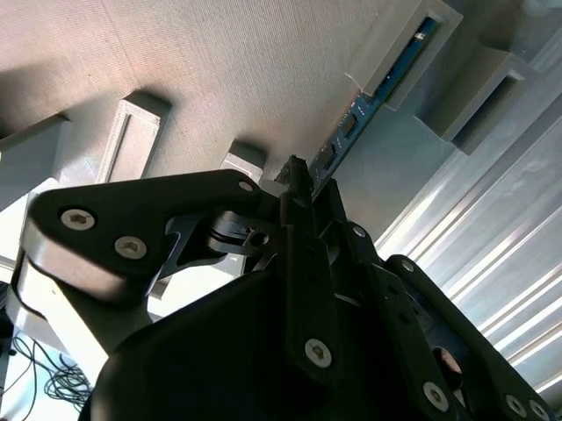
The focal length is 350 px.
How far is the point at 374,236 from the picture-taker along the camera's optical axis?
0.607 ft

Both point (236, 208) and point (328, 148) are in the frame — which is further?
point (328, 148)

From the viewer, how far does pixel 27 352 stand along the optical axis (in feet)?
4.676

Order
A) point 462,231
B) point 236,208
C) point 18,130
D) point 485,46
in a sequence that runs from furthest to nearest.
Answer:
1. point 462,231
2. point 18,130
3. point 485,46
4. point 236,208

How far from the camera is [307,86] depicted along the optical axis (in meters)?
0.144

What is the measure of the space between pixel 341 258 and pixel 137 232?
0.064 m

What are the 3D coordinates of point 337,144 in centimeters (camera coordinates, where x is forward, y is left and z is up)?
(14.6, -2.4, 2.7)

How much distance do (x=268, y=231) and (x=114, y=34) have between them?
0.099 m

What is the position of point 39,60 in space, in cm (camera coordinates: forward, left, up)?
(14.1, 9.9, 6.1)

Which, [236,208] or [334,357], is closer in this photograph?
[334,357]

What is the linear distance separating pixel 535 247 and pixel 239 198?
0.178m

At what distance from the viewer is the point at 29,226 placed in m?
0.070

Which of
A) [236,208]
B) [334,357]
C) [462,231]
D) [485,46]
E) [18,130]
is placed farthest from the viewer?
[462,231]

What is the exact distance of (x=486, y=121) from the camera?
4.96 inches

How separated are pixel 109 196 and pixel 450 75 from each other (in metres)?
0.134

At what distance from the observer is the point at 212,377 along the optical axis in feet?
0.198

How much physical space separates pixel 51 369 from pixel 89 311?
1789 millimetres

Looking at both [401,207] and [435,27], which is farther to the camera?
[401,207]

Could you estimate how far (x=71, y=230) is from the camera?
2.85 inches

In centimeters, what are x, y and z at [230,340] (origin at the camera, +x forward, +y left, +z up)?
(6.9, 1.0, -2.6)

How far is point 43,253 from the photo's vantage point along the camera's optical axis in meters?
0.070

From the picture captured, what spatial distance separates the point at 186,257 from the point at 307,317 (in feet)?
0.170

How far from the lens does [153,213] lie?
0.087 m
